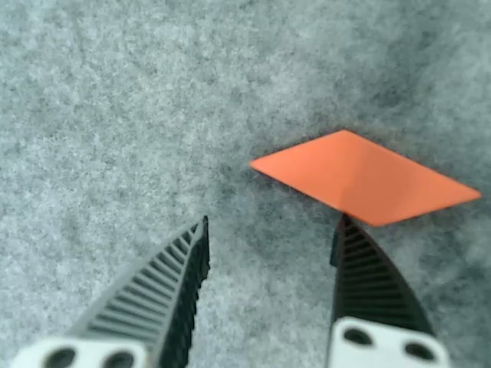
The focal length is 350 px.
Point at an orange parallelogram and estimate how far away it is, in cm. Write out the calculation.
Position in the image: (347, 172)
Endpoints: (349, 214), (380, 146)
Size in pixels = sqrt((380 - 349)^2 + (214 - 146)^2) = 75 px
Physical size ≈ 2.5 cm
Distance from the camera = focal length * physical size / size in pixels = 350 * 2.5 / 75 = 11.7 cm
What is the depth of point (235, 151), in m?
0.129
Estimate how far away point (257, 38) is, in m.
0.123
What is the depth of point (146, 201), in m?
0.136
